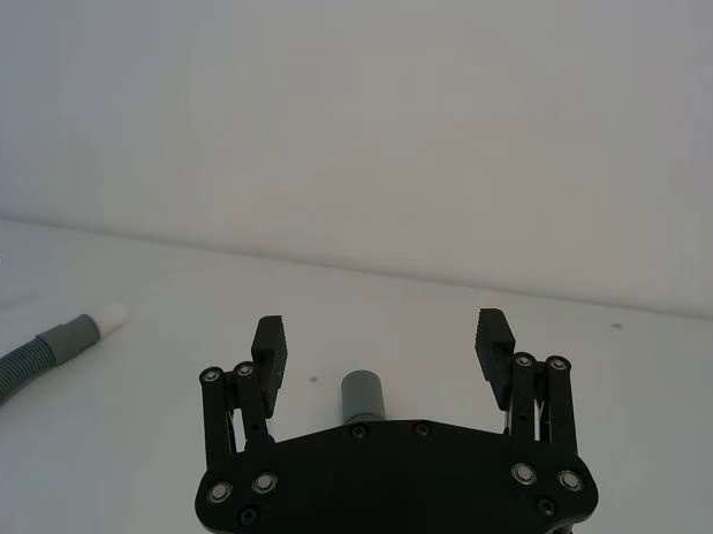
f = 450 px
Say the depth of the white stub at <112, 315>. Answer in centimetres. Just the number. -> 37.6
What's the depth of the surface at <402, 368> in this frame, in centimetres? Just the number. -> 33.3
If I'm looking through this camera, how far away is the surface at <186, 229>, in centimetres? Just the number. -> 53.7
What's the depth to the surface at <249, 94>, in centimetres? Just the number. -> 42.6
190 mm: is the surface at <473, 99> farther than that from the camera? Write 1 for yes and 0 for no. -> 1
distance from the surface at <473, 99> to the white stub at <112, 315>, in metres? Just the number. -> 0.344
